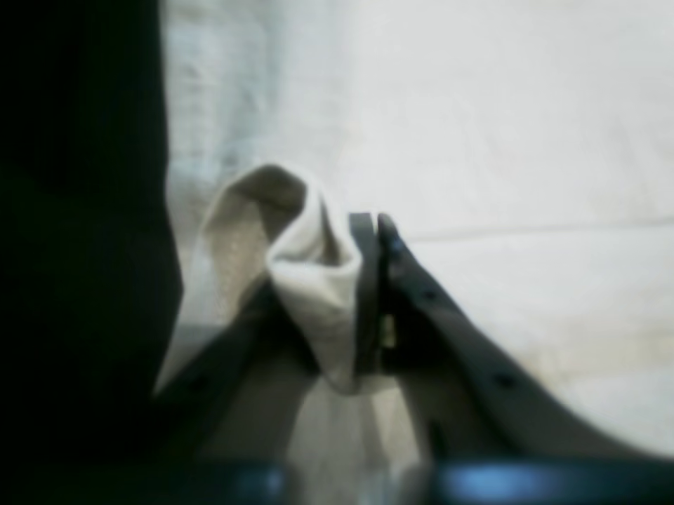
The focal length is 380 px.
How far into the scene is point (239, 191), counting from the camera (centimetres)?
12.1 centimetres

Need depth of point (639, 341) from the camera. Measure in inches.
5.0 inches

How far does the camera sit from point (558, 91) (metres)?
0.139 metres

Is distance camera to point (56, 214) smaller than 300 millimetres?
yes

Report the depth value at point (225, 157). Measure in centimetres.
14.0 centimetres

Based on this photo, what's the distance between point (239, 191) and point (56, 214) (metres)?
0.076 metres

